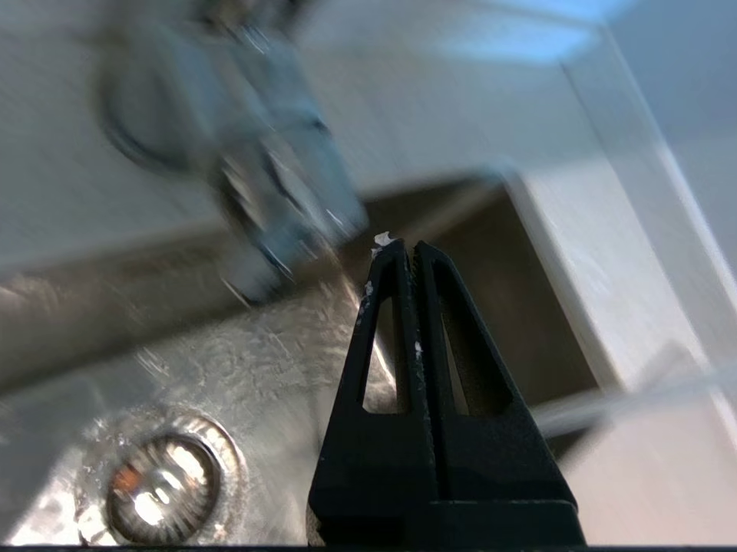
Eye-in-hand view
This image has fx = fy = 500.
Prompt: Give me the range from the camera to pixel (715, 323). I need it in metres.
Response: 0.461 metres

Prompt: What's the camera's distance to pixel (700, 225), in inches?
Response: 17.7 inches

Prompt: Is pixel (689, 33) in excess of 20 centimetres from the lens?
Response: yes

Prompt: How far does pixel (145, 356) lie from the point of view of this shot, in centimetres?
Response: 39.4 centimetres

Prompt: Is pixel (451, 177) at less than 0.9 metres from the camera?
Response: yes

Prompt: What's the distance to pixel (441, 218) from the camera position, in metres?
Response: 0.411 metres

